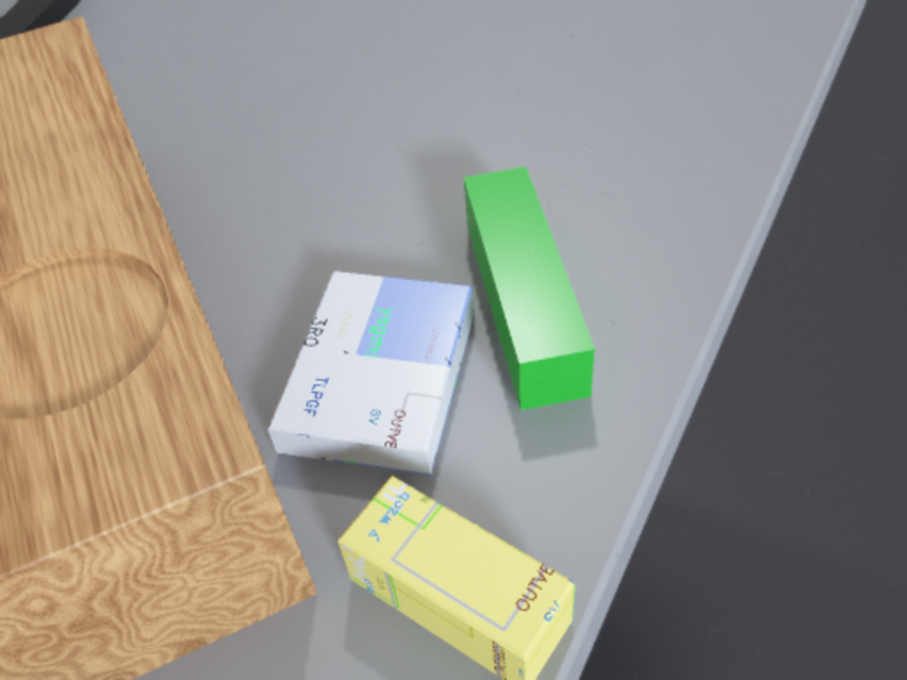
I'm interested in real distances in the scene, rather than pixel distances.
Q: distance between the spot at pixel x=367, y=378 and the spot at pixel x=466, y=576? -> about 7.3 centimeters
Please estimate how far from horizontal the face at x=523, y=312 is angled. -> about 0 degrees
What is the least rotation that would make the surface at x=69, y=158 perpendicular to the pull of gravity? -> about 0 degrees
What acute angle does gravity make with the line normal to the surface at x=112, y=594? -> about 90 degrees
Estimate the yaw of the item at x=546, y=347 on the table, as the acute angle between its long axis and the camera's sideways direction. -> about 80 degrees
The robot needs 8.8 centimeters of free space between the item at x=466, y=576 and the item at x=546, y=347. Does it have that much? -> no
